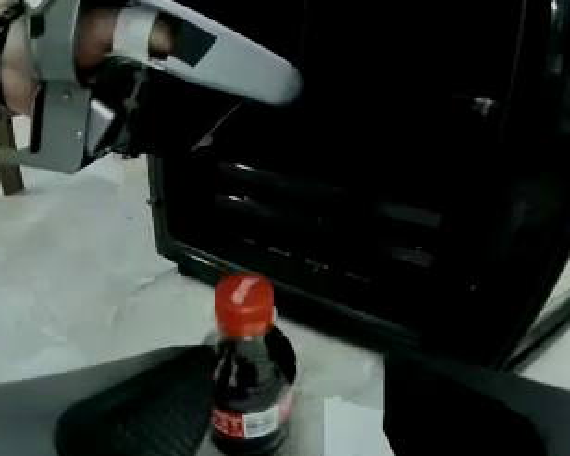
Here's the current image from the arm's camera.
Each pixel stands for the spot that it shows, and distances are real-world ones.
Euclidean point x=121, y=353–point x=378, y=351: 28 cm.
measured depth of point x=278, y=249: 35 cm.
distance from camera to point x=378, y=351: 29 cm.
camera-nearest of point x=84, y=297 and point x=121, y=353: Point x=121, y=353.
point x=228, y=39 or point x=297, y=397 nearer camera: Point x=228, y=39.
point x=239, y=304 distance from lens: 13 cm.
